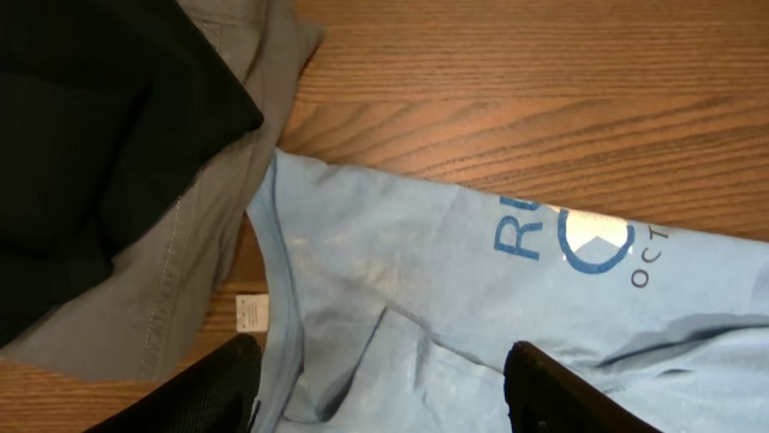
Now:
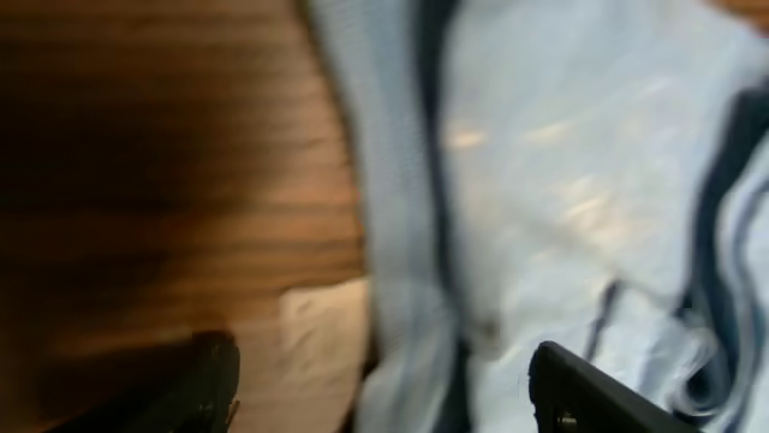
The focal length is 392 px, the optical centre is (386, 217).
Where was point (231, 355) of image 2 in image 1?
on the gripper
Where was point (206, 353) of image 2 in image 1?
on the gripper
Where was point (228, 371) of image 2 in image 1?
on the gripper
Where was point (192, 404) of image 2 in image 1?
on the gripper
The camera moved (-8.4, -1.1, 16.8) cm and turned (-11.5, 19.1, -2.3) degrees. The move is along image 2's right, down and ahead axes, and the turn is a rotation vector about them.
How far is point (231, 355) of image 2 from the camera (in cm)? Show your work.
Match in image 1: it moves with the camera, so can't triangulate
Depth: about 9.3 cm
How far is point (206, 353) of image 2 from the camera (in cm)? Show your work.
Match in image 1: it moves with the camera, so can't triangulate
Depth: about 8.2 cm
